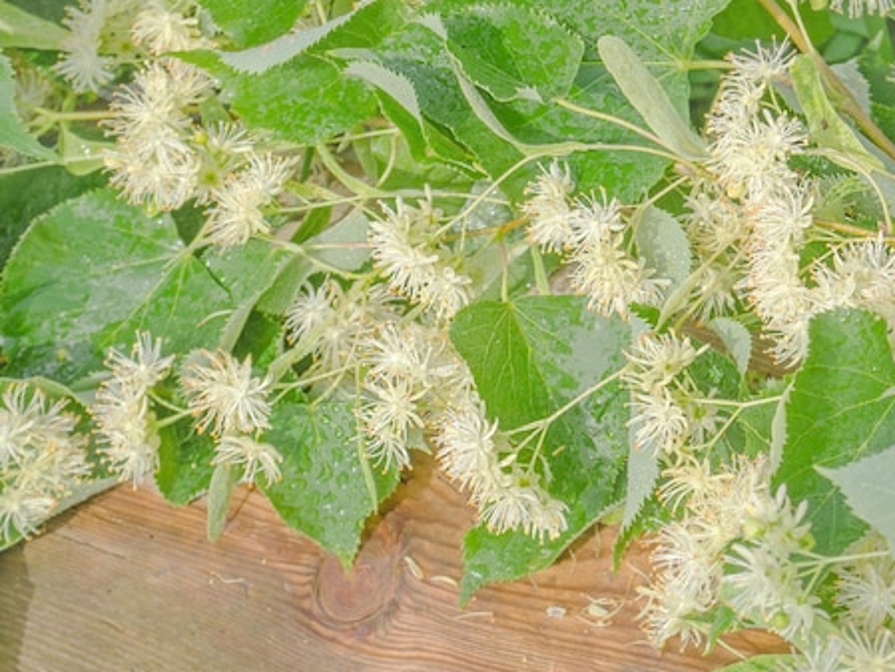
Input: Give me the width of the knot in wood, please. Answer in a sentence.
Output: The width across the knot in wood works out to 0.022 meters.
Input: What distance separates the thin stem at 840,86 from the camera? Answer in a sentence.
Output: The thin stem at 840,86 sits 0.483 meters from the camera.
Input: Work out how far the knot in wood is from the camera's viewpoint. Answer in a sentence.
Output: Along the camera's viewing axis, the knot in wood is 0.521 meters out.
